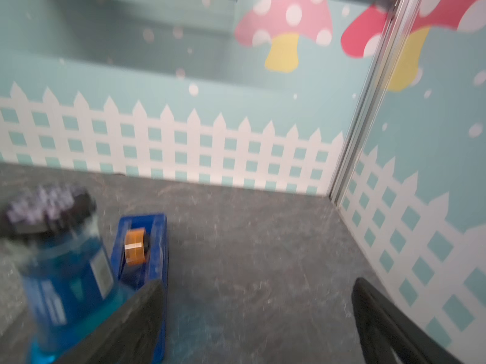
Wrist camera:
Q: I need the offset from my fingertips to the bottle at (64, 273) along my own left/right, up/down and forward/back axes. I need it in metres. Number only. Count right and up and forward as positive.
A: -0.095, 0.004, 0.007
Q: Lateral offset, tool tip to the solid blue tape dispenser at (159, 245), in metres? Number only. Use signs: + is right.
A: -0.124
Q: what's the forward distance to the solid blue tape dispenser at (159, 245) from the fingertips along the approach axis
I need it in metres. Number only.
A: 0.131
